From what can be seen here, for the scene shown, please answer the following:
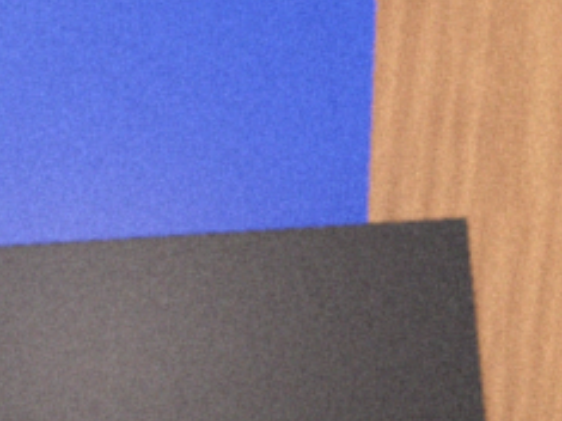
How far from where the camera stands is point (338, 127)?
0.42 metres

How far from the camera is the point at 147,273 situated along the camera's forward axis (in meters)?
0.33

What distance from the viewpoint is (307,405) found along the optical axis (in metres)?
0.34

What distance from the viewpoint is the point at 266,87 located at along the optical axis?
0.41 metres

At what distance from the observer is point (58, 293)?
323mm

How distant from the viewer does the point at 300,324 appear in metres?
0.34

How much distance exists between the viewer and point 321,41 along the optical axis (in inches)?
16.58
